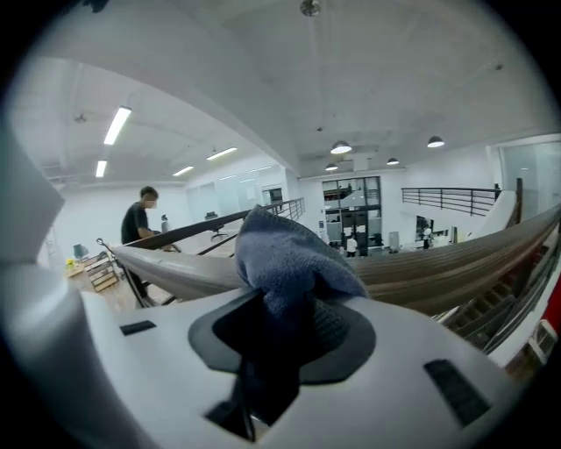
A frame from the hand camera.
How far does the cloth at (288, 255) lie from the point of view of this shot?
0.094 m
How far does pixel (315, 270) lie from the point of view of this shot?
0.093 m
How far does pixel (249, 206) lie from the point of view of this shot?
5.572 m
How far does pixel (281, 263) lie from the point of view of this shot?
0.094 m
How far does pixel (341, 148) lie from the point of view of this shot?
3.125 m
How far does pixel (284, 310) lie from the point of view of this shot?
0.093 m
